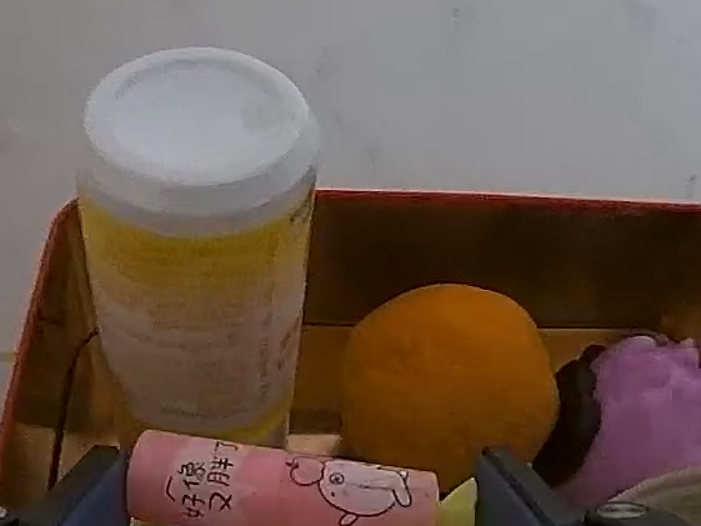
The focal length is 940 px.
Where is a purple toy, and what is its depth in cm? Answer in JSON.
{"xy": [667, 411], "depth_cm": 19.8}
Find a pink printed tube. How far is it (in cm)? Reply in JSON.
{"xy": [280, 495], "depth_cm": 15.1}
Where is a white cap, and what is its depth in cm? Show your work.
Position in the image: (198, 116)
Opposite edges: (86, 133), (316, 133)
Apparent size = 316 − 86 = 230 px
Physical size ≈ 4.1 cm
Depth = focal length × physical size / apparent size = 940 × 4.1 / 230 = 16.8 cm
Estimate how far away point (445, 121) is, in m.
0.349
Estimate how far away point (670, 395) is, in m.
0.200
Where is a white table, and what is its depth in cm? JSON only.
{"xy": [436, 11], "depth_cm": 40.0}
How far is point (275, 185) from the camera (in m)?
0.162
